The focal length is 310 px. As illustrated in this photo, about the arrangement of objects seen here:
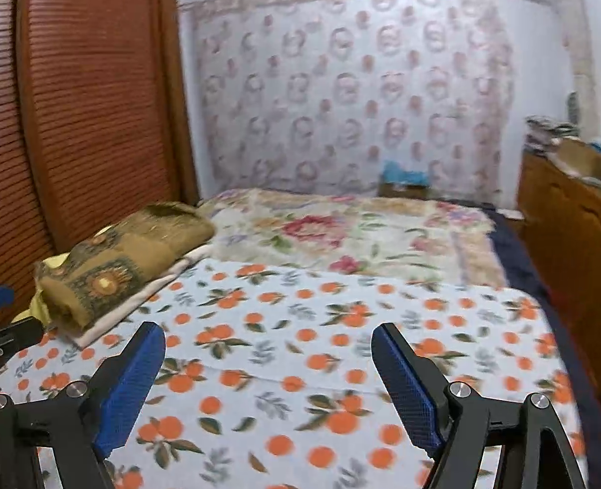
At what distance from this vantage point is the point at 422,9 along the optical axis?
1.439 metres

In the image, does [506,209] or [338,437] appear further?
[506,209]

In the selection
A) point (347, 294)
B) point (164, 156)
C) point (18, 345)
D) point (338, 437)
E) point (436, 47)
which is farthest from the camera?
point (436, 47)

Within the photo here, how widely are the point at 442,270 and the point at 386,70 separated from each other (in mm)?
1447

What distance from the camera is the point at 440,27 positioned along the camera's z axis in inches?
57.84

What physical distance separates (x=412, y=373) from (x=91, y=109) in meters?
1.139

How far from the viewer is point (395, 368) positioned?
9.3 centimetres

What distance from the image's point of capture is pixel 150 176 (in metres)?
1.171

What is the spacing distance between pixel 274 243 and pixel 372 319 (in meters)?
0.764

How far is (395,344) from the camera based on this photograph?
0.322 feet

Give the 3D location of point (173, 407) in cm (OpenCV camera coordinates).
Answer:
(-11.7, 15.6, 24.5)

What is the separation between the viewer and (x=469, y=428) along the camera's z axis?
58 mm

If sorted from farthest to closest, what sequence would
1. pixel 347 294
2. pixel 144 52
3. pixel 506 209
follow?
pixel 506 209, pixel 144 52, pixel 347 294

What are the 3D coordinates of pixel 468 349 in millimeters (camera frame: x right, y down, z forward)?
(189, 115, 291)

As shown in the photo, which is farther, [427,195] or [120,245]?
[427,195]

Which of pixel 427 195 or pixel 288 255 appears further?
pixel 427 195

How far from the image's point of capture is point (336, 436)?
0.729 ft

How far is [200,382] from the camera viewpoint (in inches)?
10.81

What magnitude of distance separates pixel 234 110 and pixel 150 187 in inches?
44.53

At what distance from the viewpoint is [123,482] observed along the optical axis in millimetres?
166

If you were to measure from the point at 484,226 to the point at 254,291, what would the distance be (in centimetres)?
116.6

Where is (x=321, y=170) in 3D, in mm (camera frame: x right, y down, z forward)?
(150, -519, 2117)

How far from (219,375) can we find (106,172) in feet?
3.148
